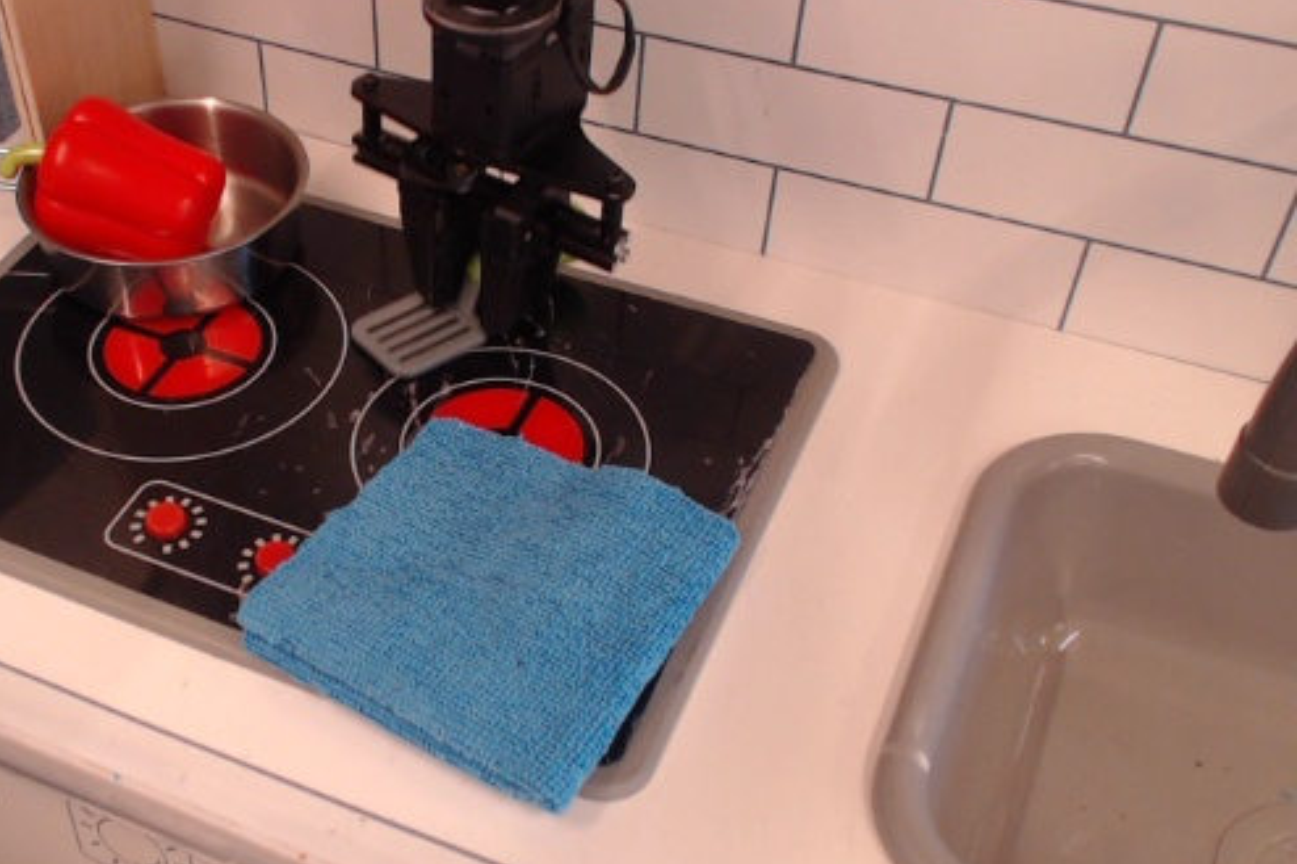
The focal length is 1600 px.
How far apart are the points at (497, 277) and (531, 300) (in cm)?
2.9
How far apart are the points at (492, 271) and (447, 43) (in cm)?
7.2
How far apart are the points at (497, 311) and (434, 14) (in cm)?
9.9
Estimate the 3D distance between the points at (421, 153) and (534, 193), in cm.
4.2
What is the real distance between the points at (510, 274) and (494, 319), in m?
0.022
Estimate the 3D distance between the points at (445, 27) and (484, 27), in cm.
1.2
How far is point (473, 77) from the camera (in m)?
0.457
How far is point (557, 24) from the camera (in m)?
0.460
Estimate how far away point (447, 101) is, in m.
0.468
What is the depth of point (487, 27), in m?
0.436
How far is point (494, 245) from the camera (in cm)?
48.5
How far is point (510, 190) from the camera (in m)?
0.491
